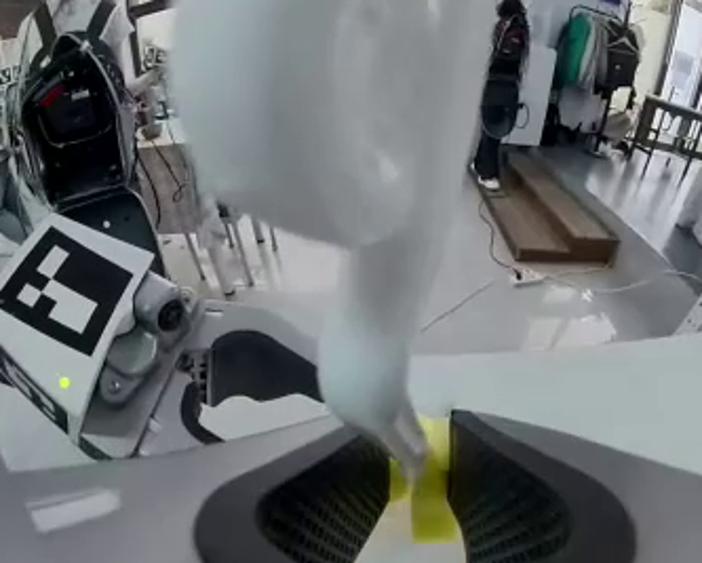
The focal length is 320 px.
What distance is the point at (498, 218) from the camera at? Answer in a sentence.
The point at (498, 218) appears at a camera distance of 192.5 cm.

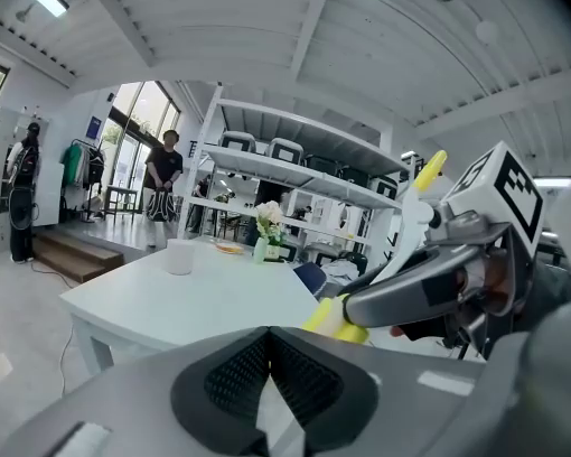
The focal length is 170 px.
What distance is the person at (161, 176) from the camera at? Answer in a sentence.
The person at (161, 176) appears at a camera distance of 199.2 cm.

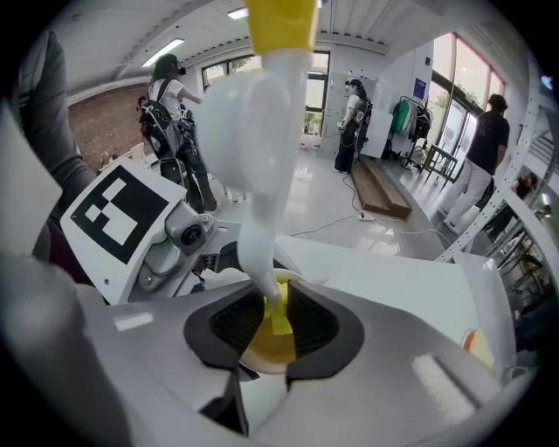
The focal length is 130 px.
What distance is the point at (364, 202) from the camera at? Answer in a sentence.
The point at (364, 202) appears at a camera distance of 145.5 cm.

